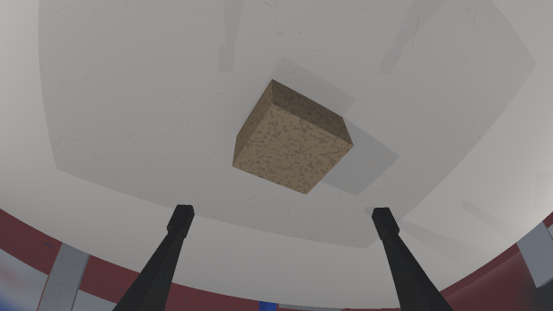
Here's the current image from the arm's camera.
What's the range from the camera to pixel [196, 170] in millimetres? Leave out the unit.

234

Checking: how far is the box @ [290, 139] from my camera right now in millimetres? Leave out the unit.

167

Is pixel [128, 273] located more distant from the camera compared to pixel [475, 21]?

Yes

